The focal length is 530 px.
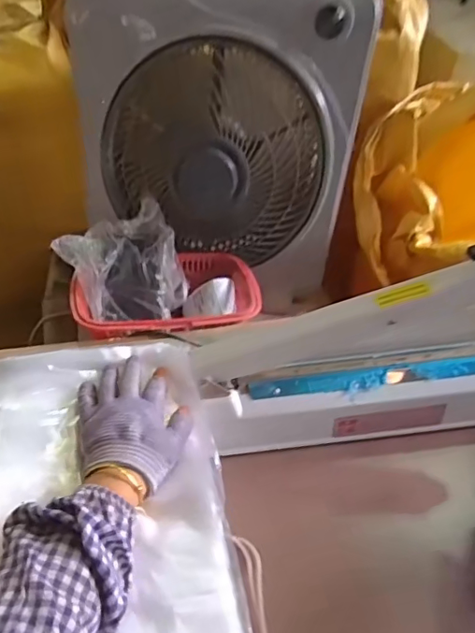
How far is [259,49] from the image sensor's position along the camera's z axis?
2.043 feet

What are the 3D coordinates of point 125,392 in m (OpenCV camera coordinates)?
(-0.113, 0.079, 0.519)

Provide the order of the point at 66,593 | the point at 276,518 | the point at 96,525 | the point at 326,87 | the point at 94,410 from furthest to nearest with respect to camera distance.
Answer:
the point at 326,87 → the point at 276,518 → the point at 94,410 → the point at 96,525 → the point at 66,593

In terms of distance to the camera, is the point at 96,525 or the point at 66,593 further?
the point at 96,525

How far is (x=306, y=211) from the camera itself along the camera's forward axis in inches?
28.27

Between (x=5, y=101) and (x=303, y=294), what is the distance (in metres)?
0.495

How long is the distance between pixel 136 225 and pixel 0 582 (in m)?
0.471

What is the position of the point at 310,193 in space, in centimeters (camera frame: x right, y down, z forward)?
(8.8, -14.4, 70.2)

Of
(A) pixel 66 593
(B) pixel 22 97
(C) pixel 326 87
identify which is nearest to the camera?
(A) pixel 66 593

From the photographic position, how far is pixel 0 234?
0.926m

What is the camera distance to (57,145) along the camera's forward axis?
0.842 metres

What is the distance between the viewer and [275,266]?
0.756m

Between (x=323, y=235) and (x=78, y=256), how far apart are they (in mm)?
321

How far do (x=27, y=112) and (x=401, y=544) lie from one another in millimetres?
753

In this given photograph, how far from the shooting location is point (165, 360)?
1.866 feet

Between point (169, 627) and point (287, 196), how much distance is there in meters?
0.517

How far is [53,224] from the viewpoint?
3.015 feet

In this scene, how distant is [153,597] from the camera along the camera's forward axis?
387 millimetres

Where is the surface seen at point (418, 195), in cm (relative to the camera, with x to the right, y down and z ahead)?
(21.9, -13.8, 70.6)

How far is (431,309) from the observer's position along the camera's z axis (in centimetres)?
57.7

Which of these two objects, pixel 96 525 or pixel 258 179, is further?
pixel 258 179

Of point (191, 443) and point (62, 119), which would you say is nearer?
point (191, 443)
